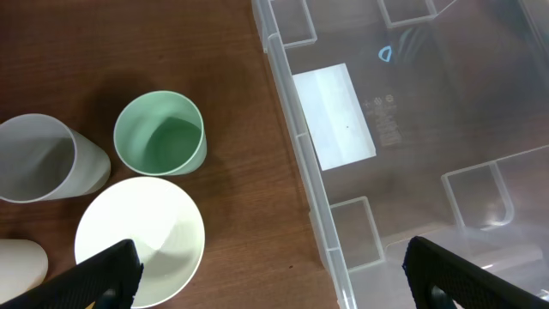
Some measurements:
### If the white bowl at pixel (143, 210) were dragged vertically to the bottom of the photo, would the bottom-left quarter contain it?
yes

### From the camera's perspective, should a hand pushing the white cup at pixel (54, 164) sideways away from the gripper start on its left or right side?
right

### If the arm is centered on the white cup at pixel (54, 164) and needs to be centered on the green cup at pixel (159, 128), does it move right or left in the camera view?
right

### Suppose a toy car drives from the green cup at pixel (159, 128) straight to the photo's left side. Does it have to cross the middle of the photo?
no

